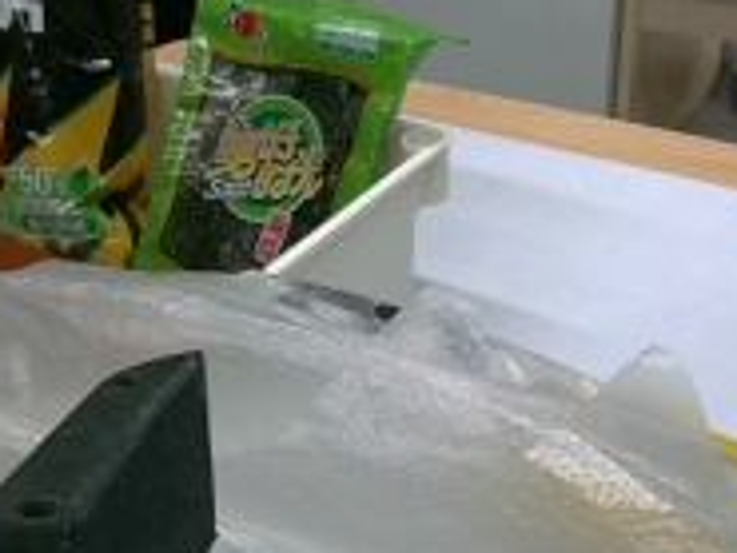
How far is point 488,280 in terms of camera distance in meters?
0.388

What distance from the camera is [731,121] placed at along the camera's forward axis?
1857 mm

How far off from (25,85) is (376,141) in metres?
0.153

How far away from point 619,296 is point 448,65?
1414mm

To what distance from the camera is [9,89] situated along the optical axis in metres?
0.370

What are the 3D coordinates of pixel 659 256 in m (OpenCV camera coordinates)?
(0.134, -0.009, 0.392)

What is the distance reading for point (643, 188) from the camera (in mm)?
449

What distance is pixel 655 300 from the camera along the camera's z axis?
0.365 m

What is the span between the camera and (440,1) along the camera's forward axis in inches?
65.03

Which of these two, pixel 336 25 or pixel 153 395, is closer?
pixel 153 395

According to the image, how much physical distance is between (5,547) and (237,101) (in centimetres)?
30.9

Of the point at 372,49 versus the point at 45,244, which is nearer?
the point at 372,49

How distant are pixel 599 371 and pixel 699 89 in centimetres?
176.0

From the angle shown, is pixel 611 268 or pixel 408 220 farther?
pixel 611 268

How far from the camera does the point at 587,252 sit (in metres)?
0.400

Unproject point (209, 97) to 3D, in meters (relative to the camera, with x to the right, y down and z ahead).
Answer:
(-0.064, -0.073, 0.366)

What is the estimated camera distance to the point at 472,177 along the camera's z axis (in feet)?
1.550

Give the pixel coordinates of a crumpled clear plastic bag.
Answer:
(416, 471)
